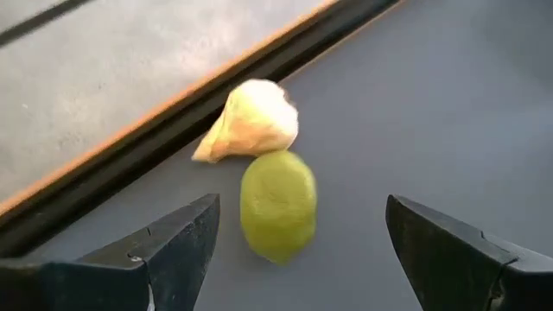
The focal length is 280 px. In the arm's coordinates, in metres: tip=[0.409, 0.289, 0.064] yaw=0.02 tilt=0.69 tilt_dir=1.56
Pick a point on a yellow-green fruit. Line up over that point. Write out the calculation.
Yellow-green fruit: at (279, 187)
Where the gripper would land: (299, 216)
Error right in the picture ≈ -0.010 m
Error up in the picture ≈ 0.014 m
Picture right, in the arm's axes = (cos(yaw), sin(yaw)) = (cos(0.02), sin(0.02)) = (1.000, 0.020)
Picture up, in the arm's axes = (-sin(yaw), cos(yaw)) = (-0.020, 1.000)
Move = error right × picture right + error up × picture up = -0.010 × (1.000, 0.020) + 0.014 × (-0.020, 1.000) = (-0.010, 0.014) m
Goal = tip + move = (0.409, 0.289) + (-0.010, 0.014) = (0.399, 0.303) m
Distance to move = √((-0.010)² + 0.014²) = 0.017 m
Already lined up (within 0.02 m)? 0.017 < 0.02, so yes
